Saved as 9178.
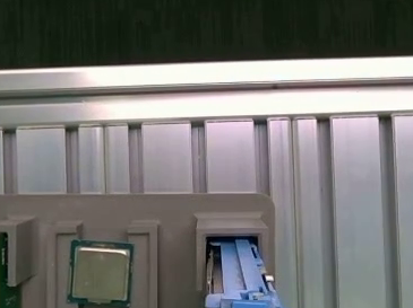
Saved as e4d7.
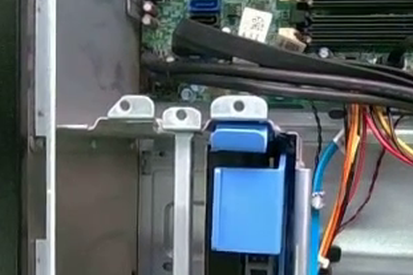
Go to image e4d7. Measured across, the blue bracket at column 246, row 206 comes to 0.02 meters.
